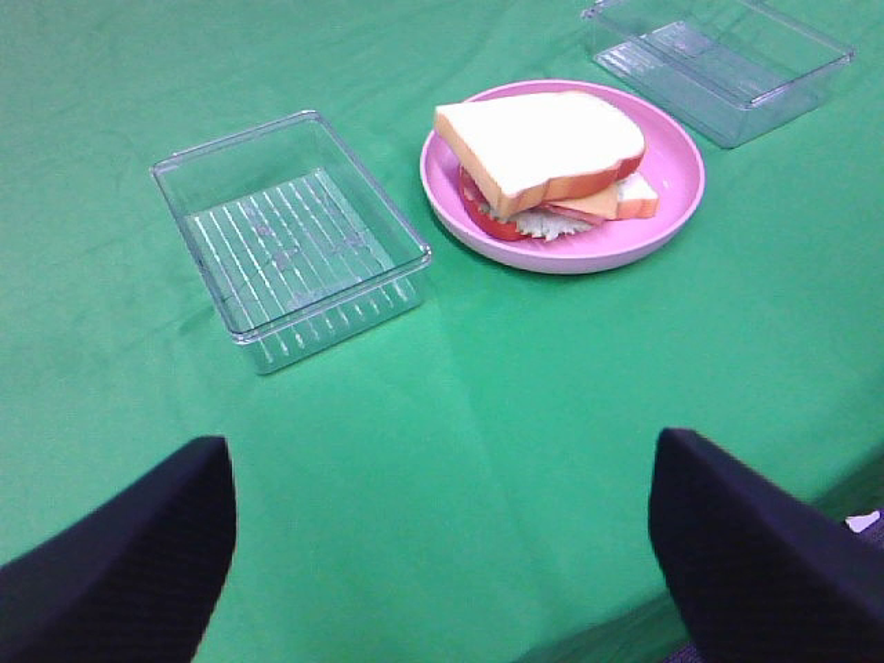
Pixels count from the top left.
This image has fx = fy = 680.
The in-plane displacement between the gripper axis and the white toy bread slice located at x=535, y=148 amounts to 7 cm to the right and 0 cm up.
The remaining forward travel before the fingers are even with the white toy bread slice located at x=535, y=148 is 38 cm.
